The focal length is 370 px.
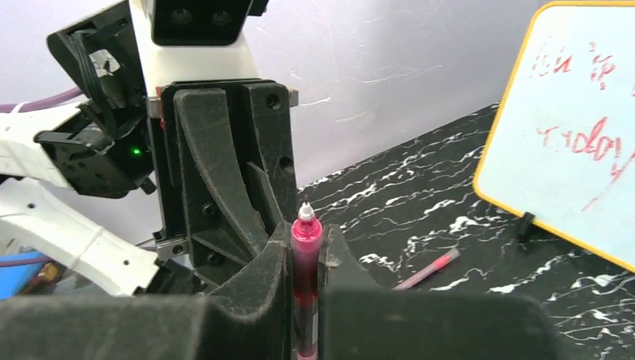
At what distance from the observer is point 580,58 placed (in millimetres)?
444

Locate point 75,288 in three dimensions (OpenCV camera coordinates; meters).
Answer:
(-0.505, 0.227, 0.784)

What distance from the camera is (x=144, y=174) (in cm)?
28.2

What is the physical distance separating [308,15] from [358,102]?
0.619ft

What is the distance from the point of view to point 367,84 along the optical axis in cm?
72.5

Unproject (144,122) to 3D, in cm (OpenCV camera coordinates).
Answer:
(-12.5, -4.1, 27.4)

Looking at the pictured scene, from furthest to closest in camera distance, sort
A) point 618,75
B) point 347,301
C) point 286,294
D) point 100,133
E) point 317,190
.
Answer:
point 317,190, point 618,75, point 100,133, point 286,294, point 347,301

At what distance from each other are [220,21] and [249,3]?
0.016m

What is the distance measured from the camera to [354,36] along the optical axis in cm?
67.2

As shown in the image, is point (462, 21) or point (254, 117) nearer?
point (254, 117)

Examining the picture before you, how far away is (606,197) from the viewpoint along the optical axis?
0.418 m

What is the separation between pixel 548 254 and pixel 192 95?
486mm

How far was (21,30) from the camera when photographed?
0.576 m

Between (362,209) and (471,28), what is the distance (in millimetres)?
409

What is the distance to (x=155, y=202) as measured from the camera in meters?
0.768

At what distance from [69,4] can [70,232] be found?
0.358 m

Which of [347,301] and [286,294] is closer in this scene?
[347,301]

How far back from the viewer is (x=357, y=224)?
636 mm

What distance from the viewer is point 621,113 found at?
408 mm

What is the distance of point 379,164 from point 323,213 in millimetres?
155

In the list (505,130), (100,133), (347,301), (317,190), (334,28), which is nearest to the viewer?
(347,301)

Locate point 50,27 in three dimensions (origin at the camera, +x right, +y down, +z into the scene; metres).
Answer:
(-0.407, -0.233, 0.582)

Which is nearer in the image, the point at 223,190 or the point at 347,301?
the point at 347,301
